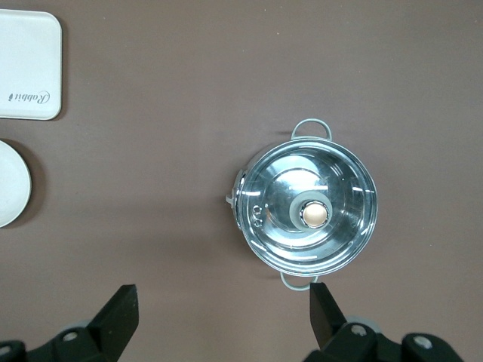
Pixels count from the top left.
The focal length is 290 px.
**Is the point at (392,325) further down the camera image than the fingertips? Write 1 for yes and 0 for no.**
1

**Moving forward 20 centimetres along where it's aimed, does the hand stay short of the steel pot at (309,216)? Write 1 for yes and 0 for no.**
1

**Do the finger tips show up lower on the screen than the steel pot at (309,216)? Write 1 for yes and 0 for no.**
1

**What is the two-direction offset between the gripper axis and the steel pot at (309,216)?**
11.6 centimetres to the right and 2.7 centimetres down

